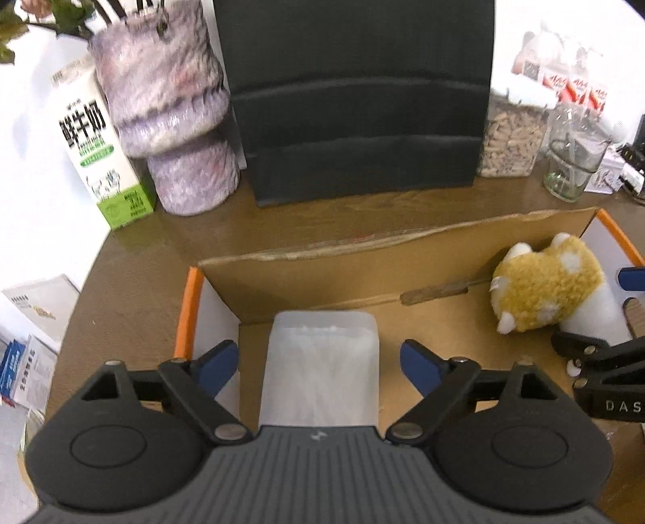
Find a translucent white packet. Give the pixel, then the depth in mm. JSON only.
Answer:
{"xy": [323, 363], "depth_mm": 161}

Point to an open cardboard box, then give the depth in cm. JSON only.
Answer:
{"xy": [323, 250], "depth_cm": 18.3}

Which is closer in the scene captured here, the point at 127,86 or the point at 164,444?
the point at 164,444

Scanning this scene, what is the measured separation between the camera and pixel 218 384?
122mm

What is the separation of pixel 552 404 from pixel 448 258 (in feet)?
0.505

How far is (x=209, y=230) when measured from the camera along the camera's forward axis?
0.314 metres

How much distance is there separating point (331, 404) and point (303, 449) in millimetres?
101

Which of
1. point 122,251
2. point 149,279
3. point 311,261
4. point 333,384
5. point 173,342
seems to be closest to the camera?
point 333,384

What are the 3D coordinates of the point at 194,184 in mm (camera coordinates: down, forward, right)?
(-96, 307, -141)

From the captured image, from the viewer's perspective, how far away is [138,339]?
231 mm

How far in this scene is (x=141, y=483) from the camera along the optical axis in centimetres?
3.7

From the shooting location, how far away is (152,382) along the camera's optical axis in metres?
0.083

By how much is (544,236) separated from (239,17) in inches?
12.26

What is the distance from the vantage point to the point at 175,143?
10.00 inches

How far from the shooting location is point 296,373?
158mm

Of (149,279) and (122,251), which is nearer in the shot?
(149,279)

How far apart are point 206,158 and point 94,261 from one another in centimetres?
20.1

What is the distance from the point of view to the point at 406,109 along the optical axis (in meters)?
0.257

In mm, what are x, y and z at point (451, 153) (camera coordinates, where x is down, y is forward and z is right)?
(-128, 290, 143)
